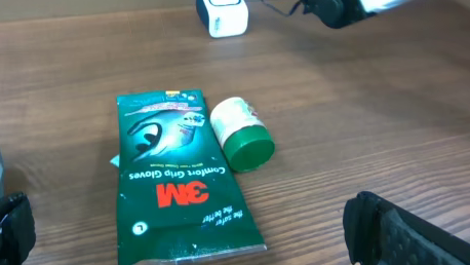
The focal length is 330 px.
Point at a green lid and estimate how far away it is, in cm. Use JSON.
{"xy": [248, 148], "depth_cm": 42.1}
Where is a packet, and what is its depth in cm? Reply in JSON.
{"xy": [185, 218], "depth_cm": 34.0}
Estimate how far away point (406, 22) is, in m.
0.821
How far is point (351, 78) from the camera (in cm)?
63.1
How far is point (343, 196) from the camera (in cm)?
43.4
